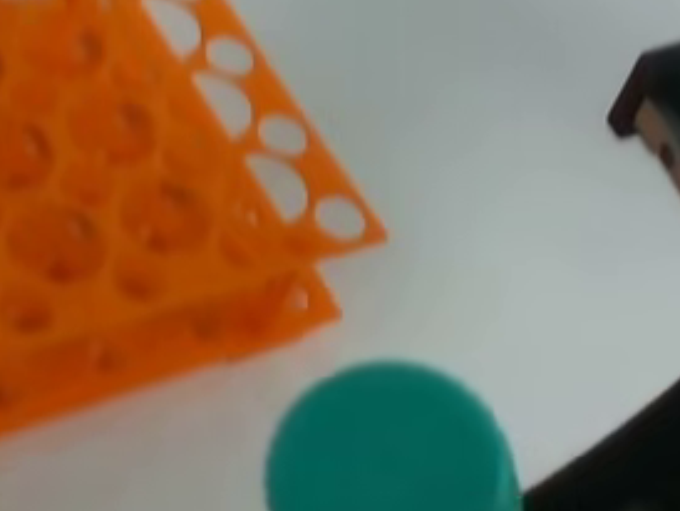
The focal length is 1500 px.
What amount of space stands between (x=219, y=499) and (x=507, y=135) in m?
0.184

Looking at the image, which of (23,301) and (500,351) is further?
(500,351)

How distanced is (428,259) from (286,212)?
0.061 meters

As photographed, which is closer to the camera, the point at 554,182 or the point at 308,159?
the point at 308,159

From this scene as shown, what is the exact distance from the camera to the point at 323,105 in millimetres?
527

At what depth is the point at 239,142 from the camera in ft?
1.524

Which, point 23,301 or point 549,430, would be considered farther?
point 549,430

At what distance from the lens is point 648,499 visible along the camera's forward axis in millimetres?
242

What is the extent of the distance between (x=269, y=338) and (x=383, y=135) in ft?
0.337

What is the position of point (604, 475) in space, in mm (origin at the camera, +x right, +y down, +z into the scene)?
(41, 35, 243)

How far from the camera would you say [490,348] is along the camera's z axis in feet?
1.606

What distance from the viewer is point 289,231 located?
1.471 ft

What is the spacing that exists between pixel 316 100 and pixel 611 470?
0.301 metres

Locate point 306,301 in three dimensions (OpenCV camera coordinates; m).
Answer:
(-0.010, 0.014, 0.472)

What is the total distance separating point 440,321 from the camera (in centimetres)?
49.0

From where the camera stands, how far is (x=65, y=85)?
45.7cm

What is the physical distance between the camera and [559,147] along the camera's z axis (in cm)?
55.1

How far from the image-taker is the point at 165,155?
0.454m

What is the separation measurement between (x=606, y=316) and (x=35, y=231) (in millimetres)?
198

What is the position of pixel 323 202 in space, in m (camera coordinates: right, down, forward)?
(-0.005, -0.017, 0.467)

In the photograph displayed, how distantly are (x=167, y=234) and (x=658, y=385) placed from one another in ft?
0.566
